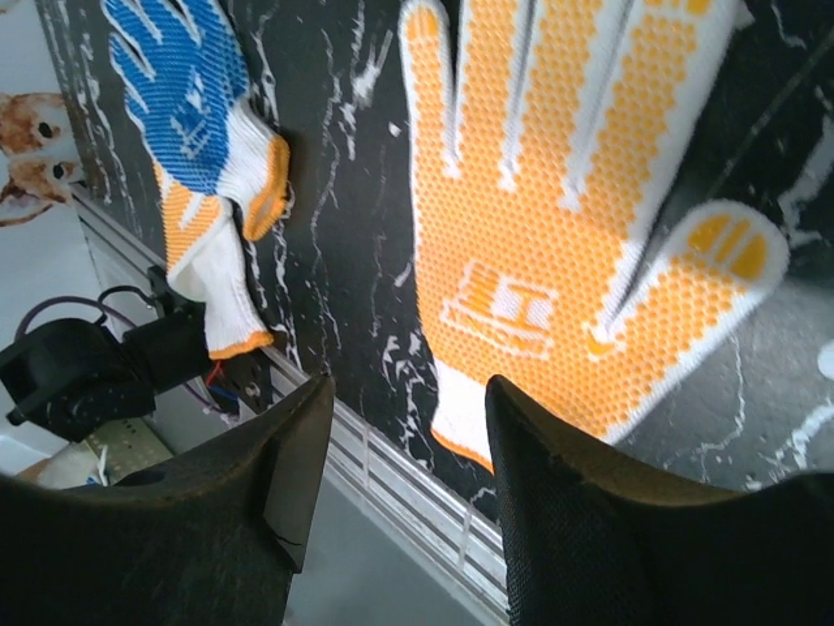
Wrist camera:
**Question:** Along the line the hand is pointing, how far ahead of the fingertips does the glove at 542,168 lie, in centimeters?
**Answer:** 7.6

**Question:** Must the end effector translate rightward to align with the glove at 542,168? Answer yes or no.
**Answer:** yes

